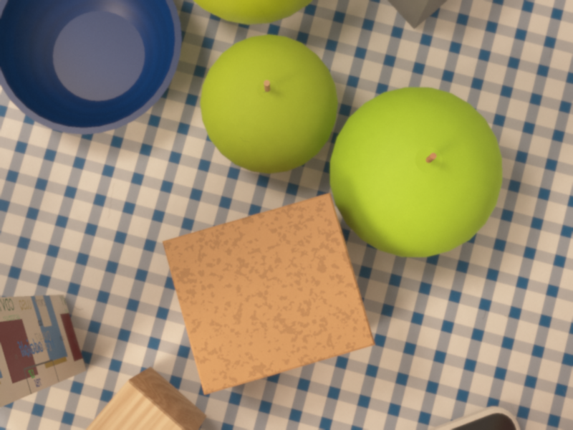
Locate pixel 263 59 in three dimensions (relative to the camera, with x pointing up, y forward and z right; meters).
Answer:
(0.067, 0.335, -0.010)

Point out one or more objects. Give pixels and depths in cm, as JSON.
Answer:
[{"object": "bowl", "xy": [87, 59], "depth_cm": 38.8}]

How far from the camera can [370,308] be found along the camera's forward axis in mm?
381

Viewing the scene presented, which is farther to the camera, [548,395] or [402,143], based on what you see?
[548,395]

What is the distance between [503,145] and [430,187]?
9.0cm

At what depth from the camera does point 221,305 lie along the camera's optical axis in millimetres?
314

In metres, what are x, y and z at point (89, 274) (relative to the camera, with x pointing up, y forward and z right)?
(-0.029, 0.383, -0.097)

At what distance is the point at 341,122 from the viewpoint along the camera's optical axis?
1.276 ft

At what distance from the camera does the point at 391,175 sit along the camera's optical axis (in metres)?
0.318

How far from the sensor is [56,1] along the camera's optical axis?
15.10 inches

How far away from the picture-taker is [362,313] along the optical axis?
12.36 inches

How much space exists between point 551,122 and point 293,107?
5.55 inches

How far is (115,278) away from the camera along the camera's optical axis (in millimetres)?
383

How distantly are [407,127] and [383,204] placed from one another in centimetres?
3.3

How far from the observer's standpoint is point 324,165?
0.387 metres

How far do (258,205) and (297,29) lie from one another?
0.300 ft

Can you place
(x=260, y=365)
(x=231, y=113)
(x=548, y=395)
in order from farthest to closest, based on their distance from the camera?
(x=548, y=395)
(x=231, y=113)
(x=260, y=365)

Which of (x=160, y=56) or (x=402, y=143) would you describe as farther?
(x=160, y=56)
